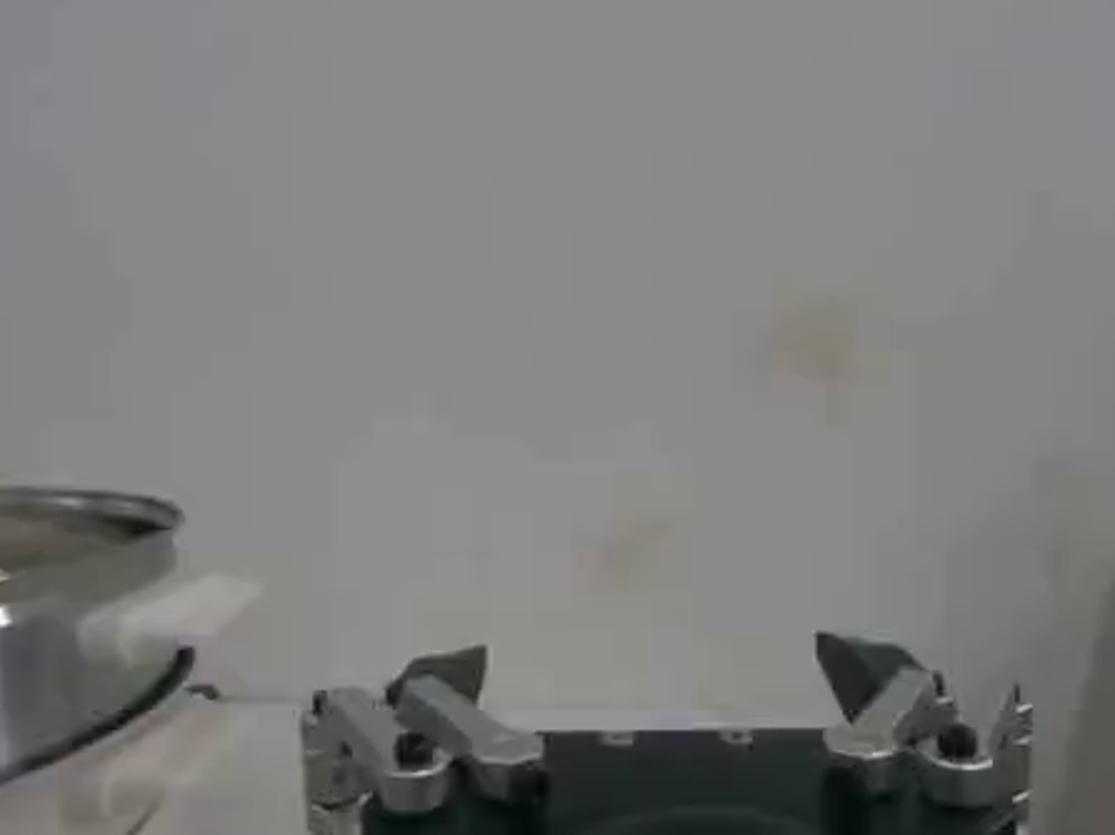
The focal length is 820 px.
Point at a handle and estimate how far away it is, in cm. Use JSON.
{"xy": [171, 621], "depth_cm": 32.7}
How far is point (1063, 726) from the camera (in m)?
0.731
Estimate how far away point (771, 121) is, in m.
0.666
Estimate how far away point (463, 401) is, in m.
0.695
